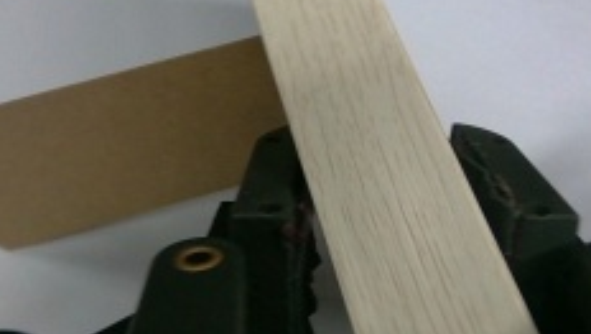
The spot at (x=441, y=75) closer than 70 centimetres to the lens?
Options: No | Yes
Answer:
Yes
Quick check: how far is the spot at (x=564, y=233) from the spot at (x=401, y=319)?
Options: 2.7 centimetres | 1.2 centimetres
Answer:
2.7 centimetres
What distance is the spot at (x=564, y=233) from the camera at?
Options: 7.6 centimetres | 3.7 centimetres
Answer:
7.6 centimetres
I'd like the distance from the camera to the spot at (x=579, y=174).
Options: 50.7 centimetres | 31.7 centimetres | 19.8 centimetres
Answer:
31.7 centimetres
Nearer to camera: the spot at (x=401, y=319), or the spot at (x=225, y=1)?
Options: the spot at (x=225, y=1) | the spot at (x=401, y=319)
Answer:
the spot at (x=401, y=319)
